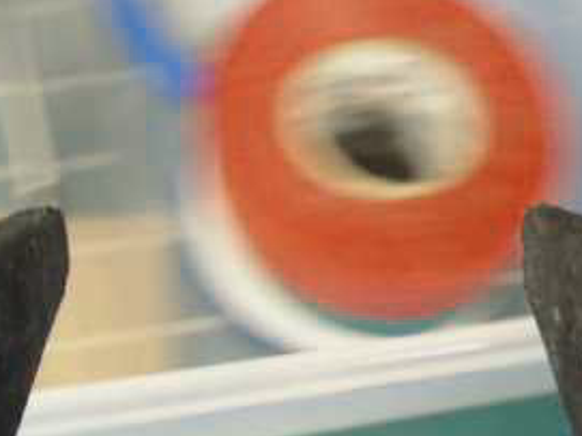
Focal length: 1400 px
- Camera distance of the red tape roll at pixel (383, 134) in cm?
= 29.0
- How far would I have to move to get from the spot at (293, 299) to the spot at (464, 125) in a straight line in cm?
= 5.2
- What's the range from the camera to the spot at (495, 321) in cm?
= 28.3
